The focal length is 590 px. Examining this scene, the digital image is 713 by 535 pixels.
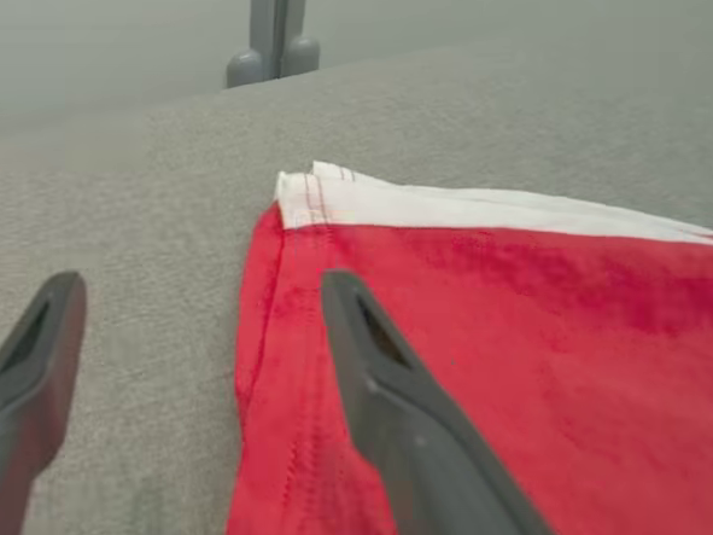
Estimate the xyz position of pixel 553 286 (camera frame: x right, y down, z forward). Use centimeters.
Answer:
(6.4, 0.6, 21.6)

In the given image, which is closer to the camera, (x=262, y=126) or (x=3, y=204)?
(x=3, y=204)

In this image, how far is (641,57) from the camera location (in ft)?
1.325

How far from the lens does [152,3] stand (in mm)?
519

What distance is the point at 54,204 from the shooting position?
0.233 metres

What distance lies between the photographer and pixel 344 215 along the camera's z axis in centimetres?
22.2

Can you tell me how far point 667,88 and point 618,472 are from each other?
0.913 feet

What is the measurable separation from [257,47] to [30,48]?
234mm

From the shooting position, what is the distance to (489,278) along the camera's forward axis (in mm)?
217

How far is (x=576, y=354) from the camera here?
0.199 metres

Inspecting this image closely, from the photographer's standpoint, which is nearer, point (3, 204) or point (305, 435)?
point (305, 435)

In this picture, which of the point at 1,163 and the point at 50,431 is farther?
the point at 1,163

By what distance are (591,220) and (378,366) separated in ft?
0.567

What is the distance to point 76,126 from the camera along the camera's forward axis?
0.927 feet

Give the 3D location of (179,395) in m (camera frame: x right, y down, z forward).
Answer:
(-0.054, 0.040, 0.177)

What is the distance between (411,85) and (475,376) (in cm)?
21.0

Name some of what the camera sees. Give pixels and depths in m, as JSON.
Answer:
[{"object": "garment", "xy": [654, 412], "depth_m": 0.180}]

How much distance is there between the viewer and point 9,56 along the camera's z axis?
18.64 inches
